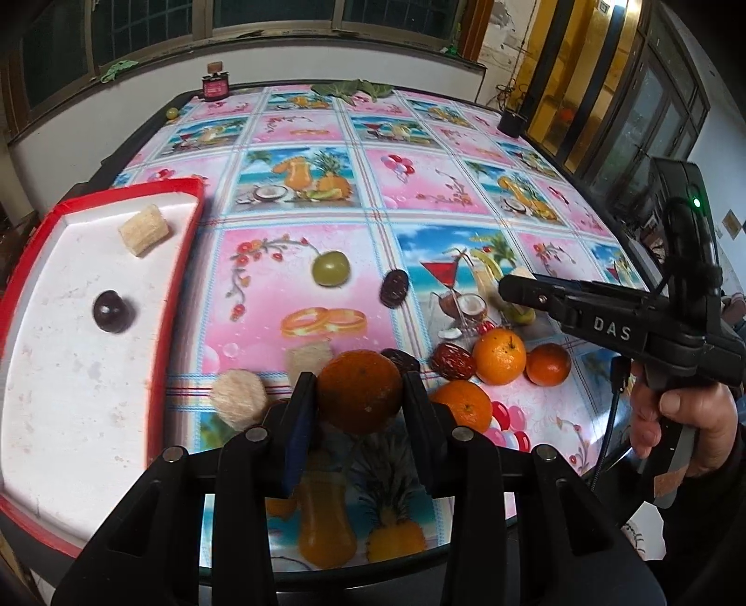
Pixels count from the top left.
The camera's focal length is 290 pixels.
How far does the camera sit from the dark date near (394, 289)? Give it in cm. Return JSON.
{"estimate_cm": 18.7}
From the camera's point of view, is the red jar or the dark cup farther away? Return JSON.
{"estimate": "dark cup"}
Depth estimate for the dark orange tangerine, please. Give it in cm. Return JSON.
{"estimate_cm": 10.5}
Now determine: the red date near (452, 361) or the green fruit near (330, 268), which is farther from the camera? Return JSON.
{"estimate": "green fruit"}
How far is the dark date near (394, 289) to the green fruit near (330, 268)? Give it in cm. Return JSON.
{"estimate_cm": 4.4}
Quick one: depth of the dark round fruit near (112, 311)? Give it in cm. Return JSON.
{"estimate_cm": 13.5}
